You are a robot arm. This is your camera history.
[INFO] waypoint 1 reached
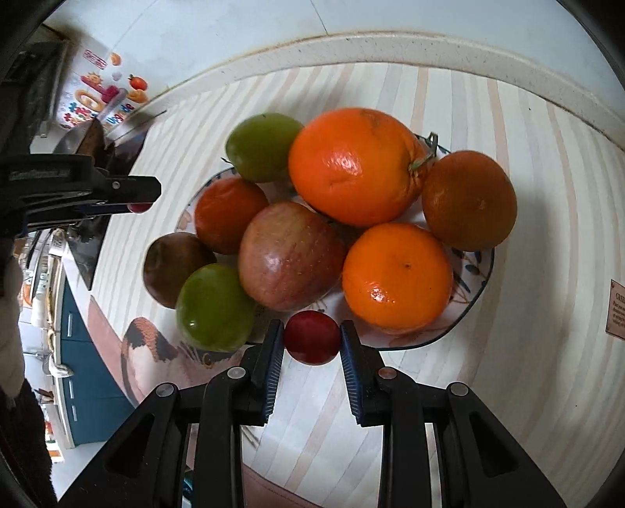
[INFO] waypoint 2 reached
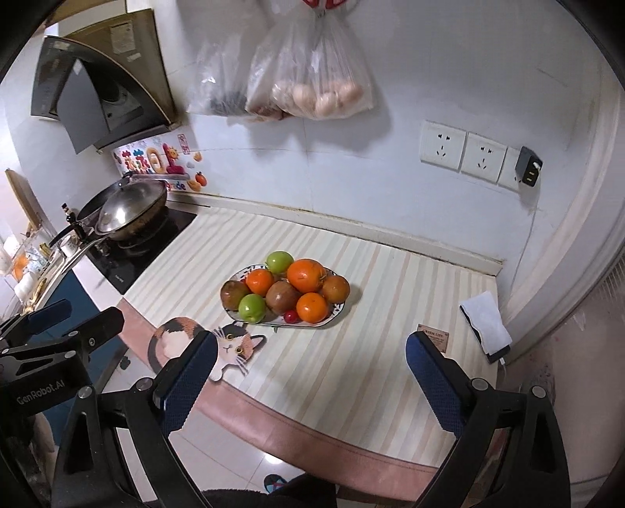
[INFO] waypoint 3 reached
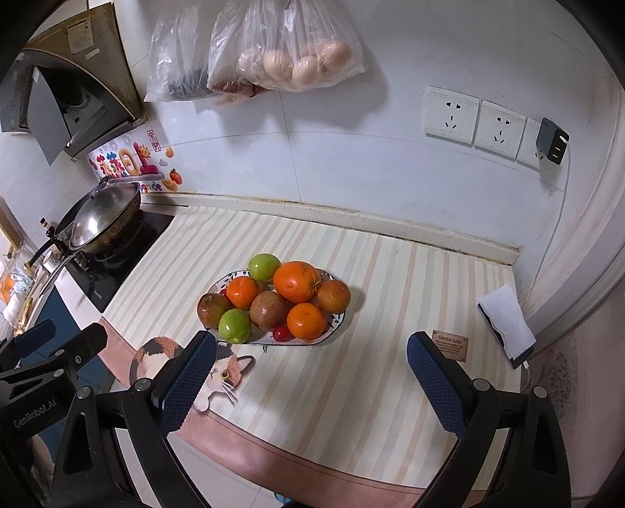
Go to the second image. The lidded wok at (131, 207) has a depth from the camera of 24 inches.
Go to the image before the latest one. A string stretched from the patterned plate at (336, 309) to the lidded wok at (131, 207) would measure 27 inches.
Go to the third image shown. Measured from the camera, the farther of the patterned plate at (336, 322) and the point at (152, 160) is the point at (152, 160).
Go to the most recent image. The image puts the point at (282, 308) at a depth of 15 inches.
